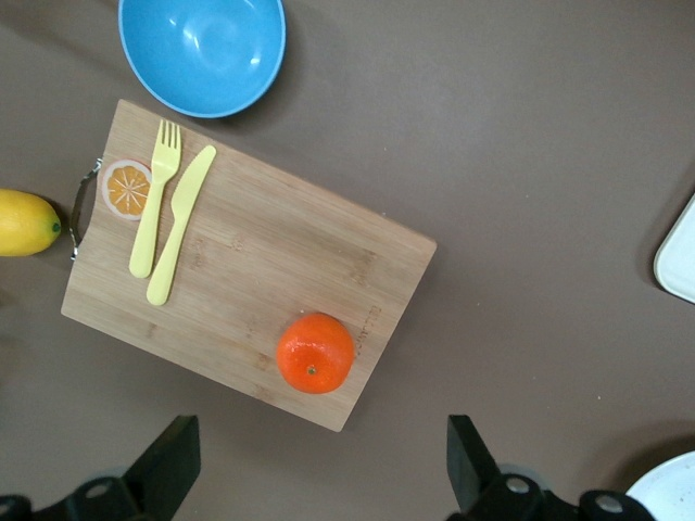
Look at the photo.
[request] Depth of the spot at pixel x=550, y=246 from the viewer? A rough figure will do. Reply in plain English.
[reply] The spot at pixel x=550, y=246 appears at a camera distance of 42 centimeters.
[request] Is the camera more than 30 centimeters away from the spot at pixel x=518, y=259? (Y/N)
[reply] Y
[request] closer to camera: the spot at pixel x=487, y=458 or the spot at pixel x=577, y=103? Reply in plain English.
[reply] When the spot at pixel x=487, y=458 and the spot at pixel x=577, y=103 are compared by distance to the camera, the closer is the spot at pixel x=487, y=458.
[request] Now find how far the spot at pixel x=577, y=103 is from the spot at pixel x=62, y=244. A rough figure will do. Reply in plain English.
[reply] The spot at pixel x=62, y=244 and the spot at pixel x=577, y=103 are 53 centimeters apart.
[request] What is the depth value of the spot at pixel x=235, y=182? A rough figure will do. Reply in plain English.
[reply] In camera coordinates, the spot at pixel x=235, y=182 has a depth of 40 centimeters.
